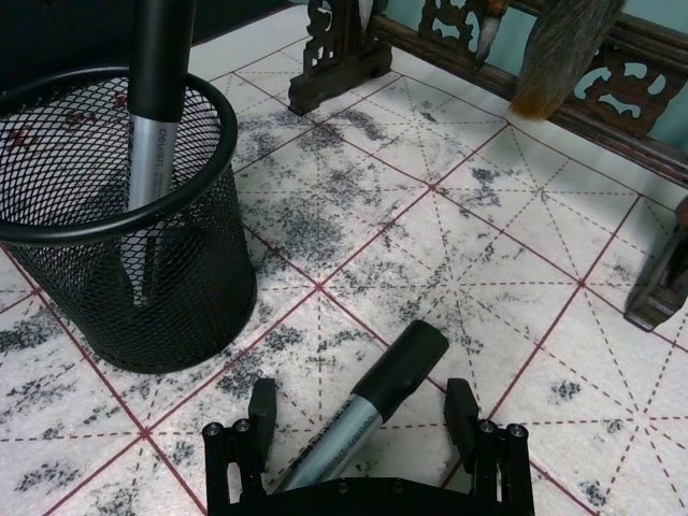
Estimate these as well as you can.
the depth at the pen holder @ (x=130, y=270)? 0.138 metres.
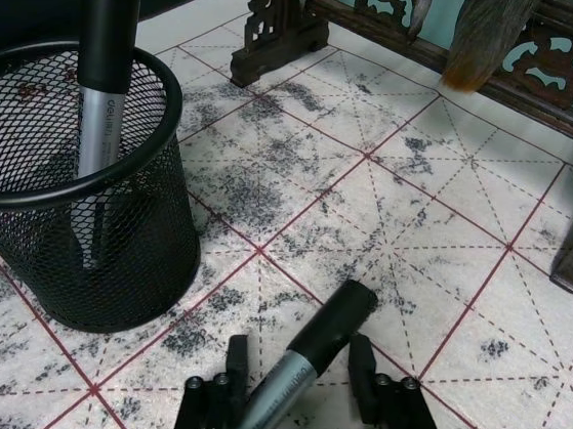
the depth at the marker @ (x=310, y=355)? 0.171 metres.
